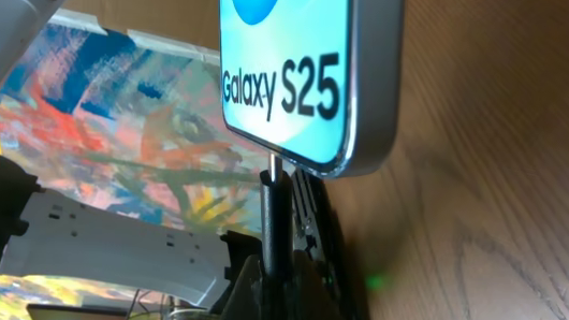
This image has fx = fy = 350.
Tell me the distance between the camera and the charger plug seen at <272, 213>. -> 8.4cm
Say the depth of point <181, 157>. -> 104.8cm
From the camera's point of view, which is nearer: point <504, 87> or point <304, 202>? -> Point <504, 87>
Say the depth of point <17, 234>. -> 27.0cm
Estimate depth: point <283, 228>. -> 8.5cm
What's the spatial distance between point <504, 87> and the charger plug seen at <272, 213>? -> 28.1cm
How far into the scene is point <160, 274>, counting from the camera? -> 32.4cm
